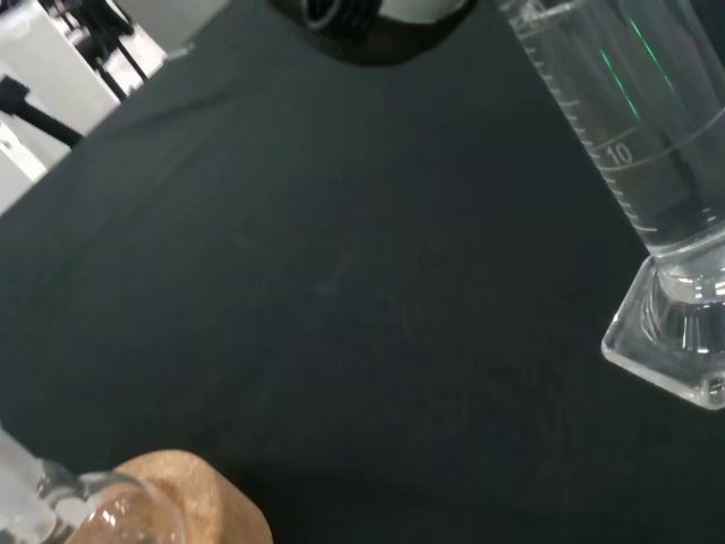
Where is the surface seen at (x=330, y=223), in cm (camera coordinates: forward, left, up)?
(35.9, 1.8, 2.6)

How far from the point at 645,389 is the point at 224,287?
22.5 centimetres

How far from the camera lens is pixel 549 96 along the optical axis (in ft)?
1.141

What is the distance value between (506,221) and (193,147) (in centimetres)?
33.7

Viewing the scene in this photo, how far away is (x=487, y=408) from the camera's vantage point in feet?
0.735

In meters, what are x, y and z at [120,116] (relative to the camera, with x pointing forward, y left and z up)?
(0.740, 0.260, 0.167)

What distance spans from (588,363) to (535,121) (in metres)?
0.156

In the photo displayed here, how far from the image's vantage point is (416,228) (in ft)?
1.042

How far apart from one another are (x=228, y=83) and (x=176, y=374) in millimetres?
385

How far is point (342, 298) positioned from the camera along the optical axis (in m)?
0.305

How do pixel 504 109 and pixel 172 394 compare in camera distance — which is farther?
pixel 504 109

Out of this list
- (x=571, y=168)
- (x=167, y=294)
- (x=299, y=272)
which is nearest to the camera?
(x=571, y=168)

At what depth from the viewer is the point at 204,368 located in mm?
317

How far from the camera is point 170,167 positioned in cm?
54.3

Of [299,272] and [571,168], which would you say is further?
[299,272]

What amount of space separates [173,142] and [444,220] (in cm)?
35.0

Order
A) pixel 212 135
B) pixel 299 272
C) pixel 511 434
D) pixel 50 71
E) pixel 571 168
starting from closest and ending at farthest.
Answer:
pixel 511 434 → pixel 571 168 → pixel 299 272 → pixel 212 135 → pixel 50 71

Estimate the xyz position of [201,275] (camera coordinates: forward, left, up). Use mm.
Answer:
(385, 91, -2)

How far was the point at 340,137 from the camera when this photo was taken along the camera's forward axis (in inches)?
17.01

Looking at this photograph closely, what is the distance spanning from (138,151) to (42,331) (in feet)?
0.762

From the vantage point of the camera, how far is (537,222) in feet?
0.919

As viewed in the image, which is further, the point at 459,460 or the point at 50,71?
the point at 50,71

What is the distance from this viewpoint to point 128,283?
422 millimetres
